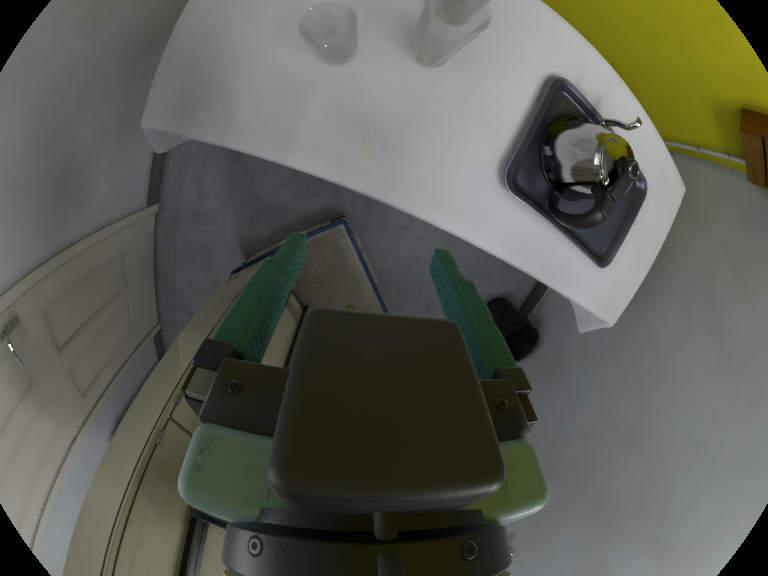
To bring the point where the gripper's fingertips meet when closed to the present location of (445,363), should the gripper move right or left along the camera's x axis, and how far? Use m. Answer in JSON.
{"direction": "right", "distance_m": 0.019}

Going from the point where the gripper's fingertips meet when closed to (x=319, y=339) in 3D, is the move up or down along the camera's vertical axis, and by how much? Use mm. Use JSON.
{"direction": "down", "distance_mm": 32}

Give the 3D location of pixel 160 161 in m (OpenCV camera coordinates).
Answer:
(-1.094, -0.619, 0.865)

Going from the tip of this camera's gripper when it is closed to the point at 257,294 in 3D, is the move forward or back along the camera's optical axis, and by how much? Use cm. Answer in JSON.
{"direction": "back", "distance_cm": 6.8}

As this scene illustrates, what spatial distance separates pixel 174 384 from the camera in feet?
1.356

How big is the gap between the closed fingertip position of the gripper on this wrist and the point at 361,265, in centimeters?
91.4

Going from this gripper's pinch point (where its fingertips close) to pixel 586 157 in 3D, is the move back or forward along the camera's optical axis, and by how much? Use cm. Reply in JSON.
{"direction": "forward", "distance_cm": 9.1}

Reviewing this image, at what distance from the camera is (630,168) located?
212 millimetres

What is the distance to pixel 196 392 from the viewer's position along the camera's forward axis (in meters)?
0.057

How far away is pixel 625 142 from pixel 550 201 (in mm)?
165

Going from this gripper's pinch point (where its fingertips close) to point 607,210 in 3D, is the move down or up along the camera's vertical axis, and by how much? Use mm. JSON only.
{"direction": "up", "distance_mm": 79}

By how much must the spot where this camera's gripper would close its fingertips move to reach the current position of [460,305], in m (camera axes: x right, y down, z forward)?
(0.044, 0.031, -0.051)

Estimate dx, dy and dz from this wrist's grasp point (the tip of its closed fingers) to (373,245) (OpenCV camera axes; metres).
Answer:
(-0.039, -0.172, 1.037)

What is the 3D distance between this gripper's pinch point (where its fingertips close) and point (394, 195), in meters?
0.230

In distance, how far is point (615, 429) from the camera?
0.626 meters

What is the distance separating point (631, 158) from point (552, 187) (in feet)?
0.492

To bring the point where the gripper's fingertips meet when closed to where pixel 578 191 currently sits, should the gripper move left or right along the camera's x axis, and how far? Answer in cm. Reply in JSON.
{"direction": "right", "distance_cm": 30.7}

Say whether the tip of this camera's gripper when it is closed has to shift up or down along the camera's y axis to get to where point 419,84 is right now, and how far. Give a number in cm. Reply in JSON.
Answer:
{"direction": "up", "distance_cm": 25.8}

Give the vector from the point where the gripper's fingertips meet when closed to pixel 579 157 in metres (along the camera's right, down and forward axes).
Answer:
(0.282, -0.159, 0.102)

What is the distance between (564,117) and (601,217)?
180mm
